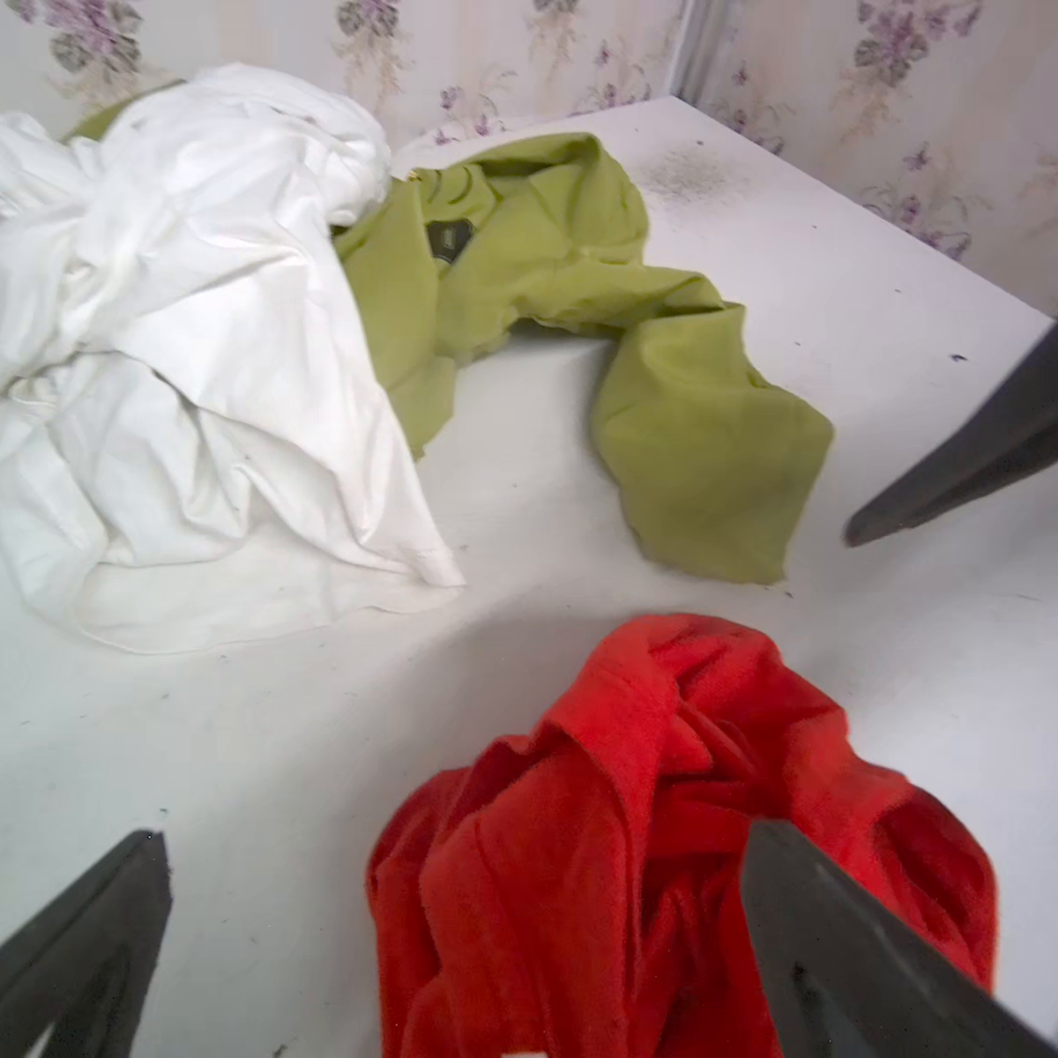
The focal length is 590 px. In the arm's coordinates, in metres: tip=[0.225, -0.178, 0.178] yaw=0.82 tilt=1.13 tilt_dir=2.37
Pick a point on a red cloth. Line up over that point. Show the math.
Red cloth: pixel (551, 875)
Where the gripper would land: (441, 932)
Offset right in the picture ≈ 0.027 m
Offset up in the picture ≈ 0.009 m
Picture right, in the arm's axes = (cos(yaw), sin(yaw)) = (cos(0.82), sin(0.82)) = (0.682, 0.731)
Picture up, in the arm's axes = (-sin(yaw), cos(yaw)) = (-0.731, 0.682)
Move = offset right × picture right + offset up × picture up = 0.027 × (0.682, 0.731) + 0.009 × (-0.731, 0.682) = (0.012, 0.026) m
New position = tip + move = (0.225, -0.178) + (0.012, 0.026) = (0.237, -0.152) m
Length of the move = √(0.012² + 0.026²) = 0.029 m
Already lined up (within 0.02 m)? 0.029 ≥ 0.02, so no
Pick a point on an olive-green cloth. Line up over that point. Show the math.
Olive-green cloth: pixel (710, 443)
Where the gripper would land: (441, 932)
Offset right in the picture ≈ 0.145 m
Offset up in the picture ≈ 0.214 m
Picture right, in the arm's axes = (cos(yaw), sin(yaw)) = (cos(0.82), sin(0.82)) = (0.682, 0.731)
Picture up, in the arm's axes = (-sin(yaw), cos(yaw)) = (-0.731, 0.682)
Move = offset right × picture right + offset up × picture up = 0.145 × (0.682, 0.731) + 0.214 × (-0.731, 0.682) = (-0.058, 0.252) m
New position = tip + move = (0.225, -0.178) + (-0.058, 0.252) = (0.167, 0.074) m
Length of the move = √((-0.058)² + 0.252²) = 0.259 m
Already lined up (within 0.02 m)? 0.259 ≥ 0.02, so no
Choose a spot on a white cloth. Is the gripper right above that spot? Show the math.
White cloth: pixel (210, 501)
Where the gripper would land: (441, 932)
Offset right in the picture ≈ -0.115 m
Offset up in the picture ≈ 0.172 m
Picture right, in the arm's axes = (cos(yaw), sin(yaw)) = (cos(0.82), sin(0.82)) = (0.682, 0.731)
Picture up, in the arm's axes = (-sin(yaw), cos(yaw)) = (-0.731, 0.682)
Move = offset right × picture right + offset up × picture up = -0.115 × (0.682, 0.731) + 0.172 × (-0.731, 0.682) = (-0.204, 0.033) m
New position = tip + move = (0.225, -0.178) + (-0.204, 0.033) = (0.021, -0.145) m
Length of the move = √((-0.204)² + 0.033²) = 0.207 m
Lined up (within 0.02 m)? 0.207 ≥ 0.02, so no
